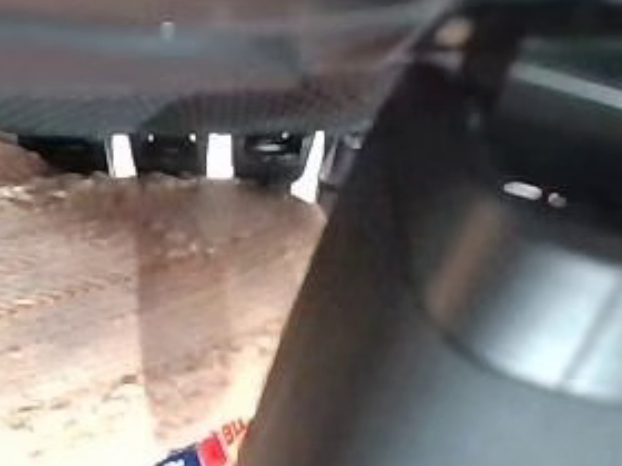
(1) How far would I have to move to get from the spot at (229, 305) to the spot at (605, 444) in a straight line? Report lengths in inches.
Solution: Estimated: 2.1 inches.
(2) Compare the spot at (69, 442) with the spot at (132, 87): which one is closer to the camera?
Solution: The spot at (132, 87) is closer to the camera.
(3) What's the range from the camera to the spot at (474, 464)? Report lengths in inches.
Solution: Roughly 2.6 inches.
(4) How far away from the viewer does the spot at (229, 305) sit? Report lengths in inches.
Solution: That's 3.8 inches.
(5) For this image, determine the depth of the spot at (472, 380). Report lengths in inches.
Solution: 2.4 inches.
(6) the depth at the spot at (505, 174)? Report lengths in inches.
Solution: Somewhere near 2.3 inches.
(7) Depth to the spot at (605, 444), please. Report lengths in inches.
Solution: It's roughly 2.5 inches from the lens.
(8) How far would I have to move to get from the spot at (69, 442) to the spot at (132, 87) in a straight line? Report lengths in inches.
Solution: Straight line: 2.1 inches.
